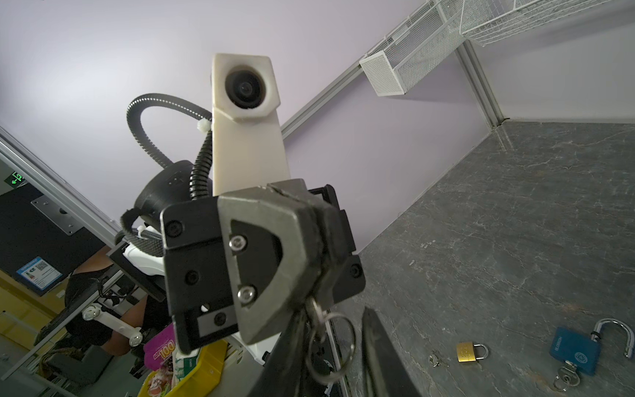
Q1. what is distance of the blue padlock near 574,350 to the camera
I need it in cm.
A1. 28.3 cm.

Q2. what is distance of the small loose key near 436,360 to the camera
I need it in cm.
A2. 39.6 cm.

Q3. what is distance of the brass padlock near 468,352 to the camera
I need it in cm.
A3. 36.3 cm.

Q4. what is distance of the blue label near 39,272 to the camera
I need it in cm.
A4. 68.0 cm.

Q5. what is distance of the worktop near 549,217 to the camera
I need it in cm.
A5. 41.5 cm.

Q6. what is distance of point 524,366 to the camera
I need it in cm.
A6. 31.8 cm.

